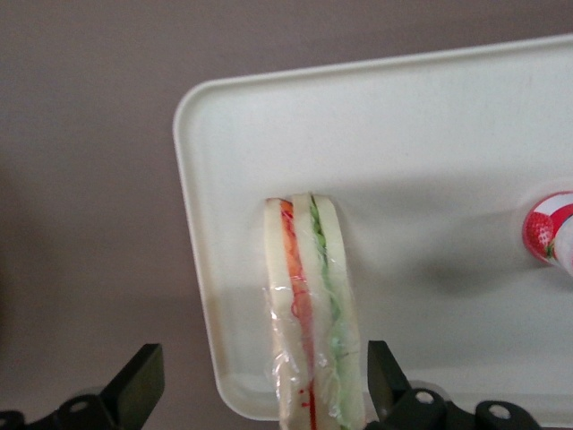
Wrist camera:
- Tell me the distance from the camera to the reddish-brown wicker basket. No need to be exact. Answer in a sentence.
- I'd need a view that shows the reddish-brown wicker basket, and this one doesn't.
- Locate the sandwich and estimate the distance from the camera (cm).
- (313,313), 18 centimetres
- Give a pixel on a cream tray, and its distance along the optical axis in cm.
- (430,134), 22 centimetres
